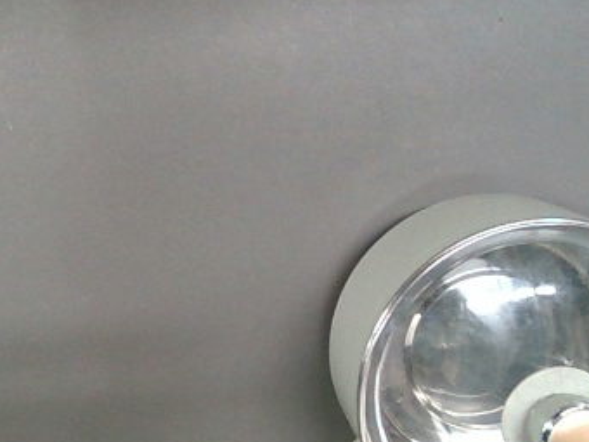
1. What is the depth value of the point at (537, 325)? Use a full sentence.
The z-distance from the camera to the point at (537, 325) is 560 mm.
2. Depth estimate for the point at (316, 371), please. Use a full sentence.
In camera coordinates, the point at (316, 371) has a depth of 589 mm.
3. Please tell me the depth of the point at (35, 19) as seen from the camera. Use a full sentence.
The point at (35, 19) lies at roughly 521 mm from the camera.
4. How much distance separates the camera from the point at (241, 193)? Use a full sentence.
The distance between the camera and the point at (241, 193) comes out to 560 mm.
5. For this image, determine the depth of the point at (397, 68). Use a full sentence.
The point at (397, 68) is at a depth of 560 mm.
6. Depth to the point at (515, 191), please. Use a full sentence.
The point at (515, 191) is at a depth of 585 mm.
